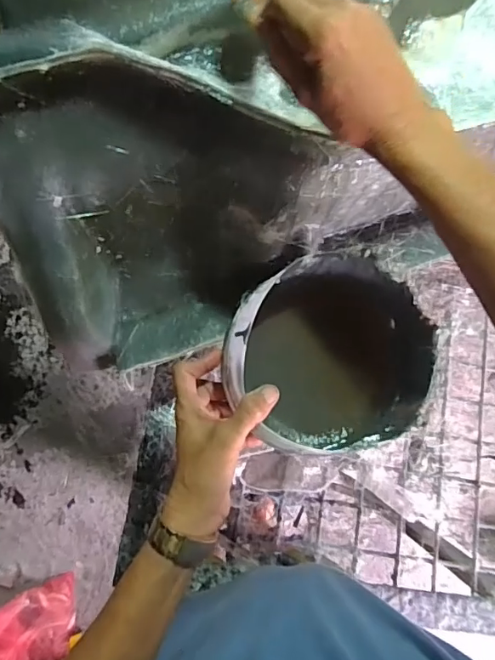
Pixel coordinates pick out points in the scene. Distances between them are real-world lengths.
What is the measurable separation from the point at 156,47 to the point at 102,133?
8.6 centimetres

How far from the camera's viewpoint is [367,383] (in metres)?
0.494

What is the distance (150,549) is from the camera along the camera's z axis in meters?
0.385

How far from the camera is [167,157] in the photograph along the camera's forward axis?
456 mm

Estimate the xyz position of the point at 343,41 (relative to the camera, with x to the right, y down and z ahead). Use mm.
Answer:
(60, -180, 313)

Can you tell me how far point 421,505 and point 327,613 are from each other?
33.0 centimetres

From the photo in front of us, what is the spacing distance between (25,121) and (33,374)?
3.459 feet

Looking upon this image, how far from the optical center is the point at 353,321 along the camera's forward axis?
1.629 feet

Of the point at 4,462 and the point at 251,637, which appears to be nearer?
the point at 251,637

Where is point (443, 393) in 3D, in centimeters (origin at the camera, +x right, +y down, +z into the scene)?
(27.7, 9.0, 71.0)

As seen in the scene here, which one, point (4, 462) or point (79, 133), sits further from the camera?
point (4, 462)

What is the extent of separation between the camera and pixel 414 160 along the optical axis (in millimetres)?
333

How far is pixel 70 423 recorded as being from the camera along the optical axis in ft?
4.444

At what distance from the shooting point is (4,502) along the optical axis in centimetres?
133.0

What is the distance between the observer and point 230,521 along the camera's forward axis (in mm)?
641

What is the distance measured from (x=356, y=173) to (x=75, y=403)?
1.109 metres

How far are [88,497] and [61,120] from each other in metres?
1.152

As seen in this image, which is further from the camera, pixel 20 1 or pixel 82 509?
pixel 82 509

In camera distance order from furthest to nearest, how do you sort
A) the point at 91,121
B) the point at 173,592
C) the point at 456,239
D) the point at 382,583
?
the point at 382,583 → the point at 91,121 → the point at 173,592 → the point at 456,239

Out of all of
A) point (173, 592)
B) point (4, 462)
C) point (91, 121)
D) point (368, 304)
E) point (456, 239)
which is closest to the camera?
point (456, 239)

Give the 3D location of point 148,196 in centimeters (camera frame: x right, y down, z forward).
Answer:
(-9.4, -12.6, 47.5)

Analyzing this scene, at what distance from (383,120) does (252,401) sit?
0.711ft

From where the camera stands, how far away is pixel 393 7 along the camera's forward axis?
457 millimetres
